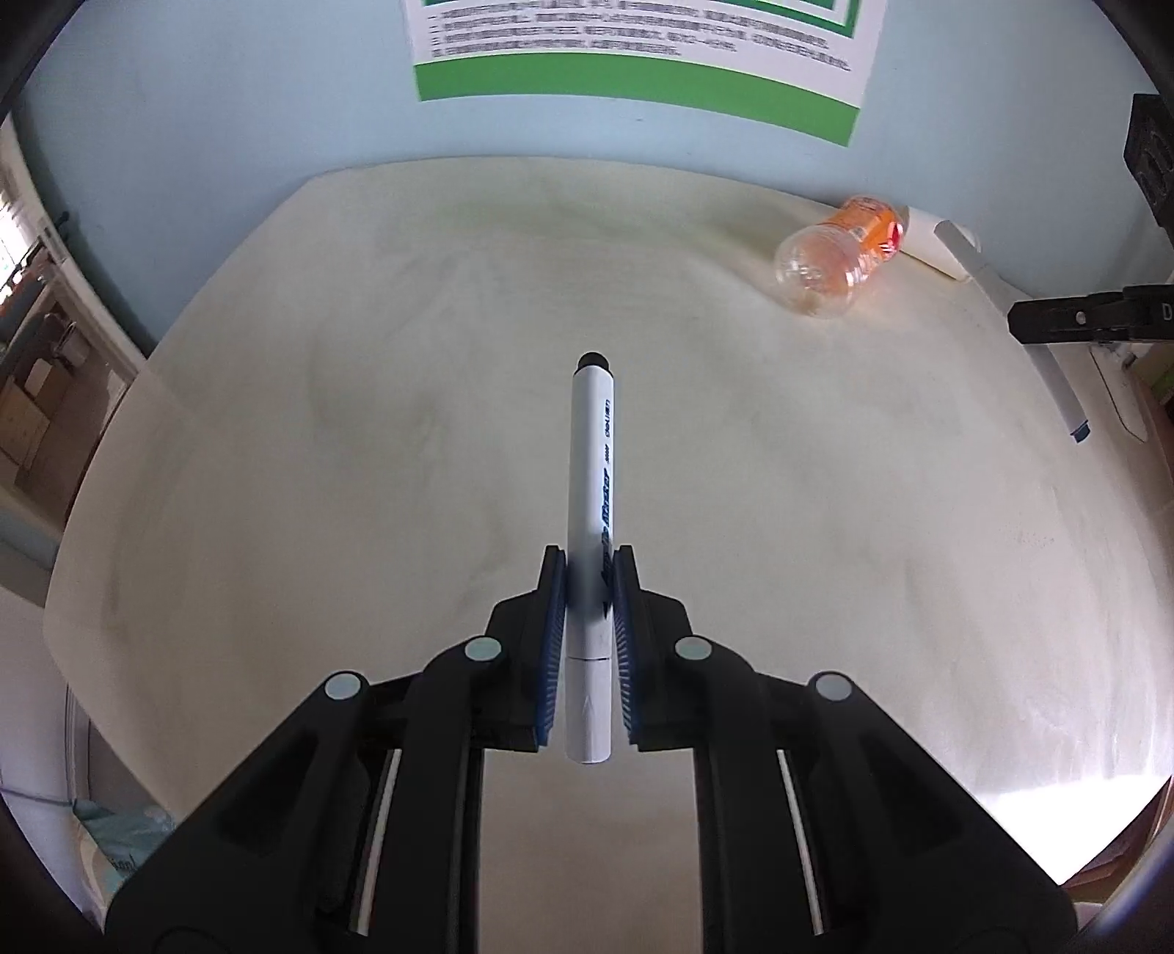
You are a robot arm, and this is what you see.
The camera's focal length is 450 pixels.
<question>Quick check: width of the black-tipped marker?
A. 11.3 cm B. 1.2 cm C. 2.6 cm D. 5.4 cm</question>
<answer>B. 1.2 cm</answer>
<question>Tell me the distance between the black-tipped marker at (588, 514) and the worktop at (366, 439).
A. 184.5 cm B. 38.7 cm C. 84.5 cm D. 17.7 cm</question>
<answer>D. 17.7 cm</answer>
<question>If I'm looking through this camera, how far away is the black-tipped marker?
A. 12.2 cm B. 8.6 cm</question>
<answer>A. 12.2 cm</answer>
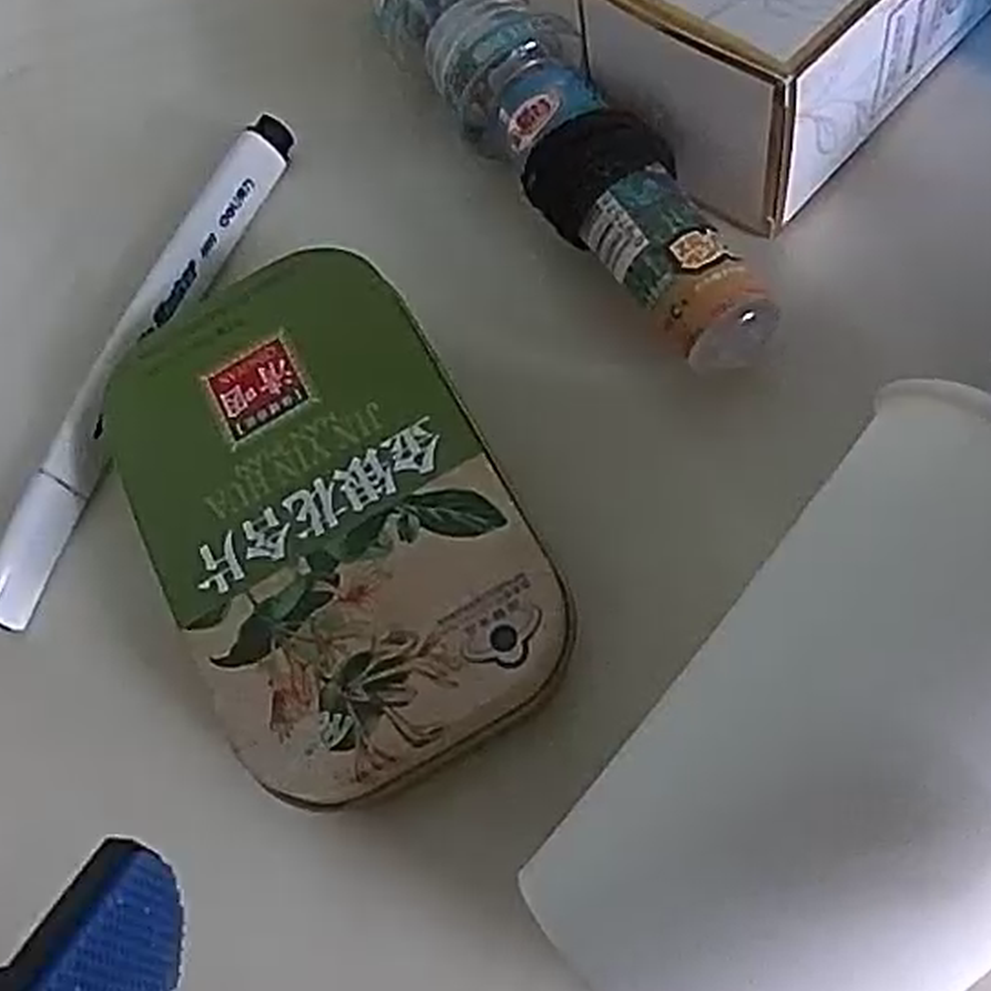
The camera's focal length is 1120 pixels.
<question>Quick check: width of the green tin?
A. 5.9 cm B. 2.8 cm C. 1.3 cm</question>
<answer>A. 5.9 cm</answer>
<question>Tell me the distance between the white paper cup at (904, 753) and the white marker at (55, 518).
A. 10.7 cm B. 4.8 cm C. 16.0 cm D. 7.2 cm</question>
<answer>C. 16.0 cm</answer>
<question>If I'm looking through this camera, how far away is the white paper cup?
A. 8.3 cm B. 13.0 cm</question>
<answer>B. 13.0 cm</answer>
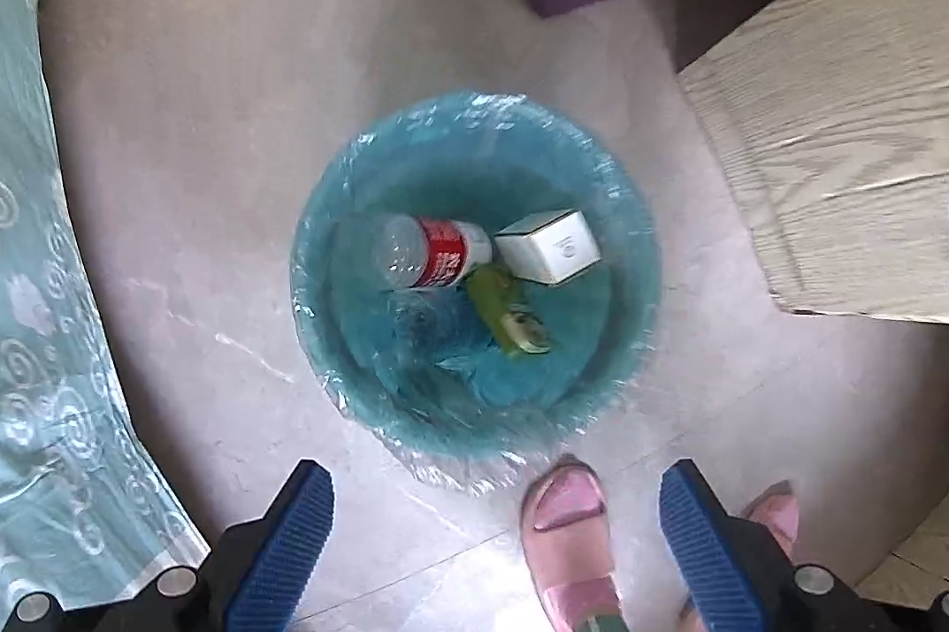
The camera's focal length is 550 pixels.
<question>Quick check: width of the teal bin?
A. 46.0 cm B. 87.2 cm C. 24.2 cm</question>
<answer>C. 24.2 cm</answer>
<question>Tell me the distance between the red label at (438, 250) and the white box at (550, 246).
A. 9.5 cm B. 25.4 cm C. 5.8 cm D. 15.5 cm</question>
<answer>A. 9.5 cm</answer>
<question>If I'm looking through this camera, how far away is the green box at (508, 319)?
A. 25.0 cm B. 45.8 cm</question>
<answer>B. 45.8 cm</answer>
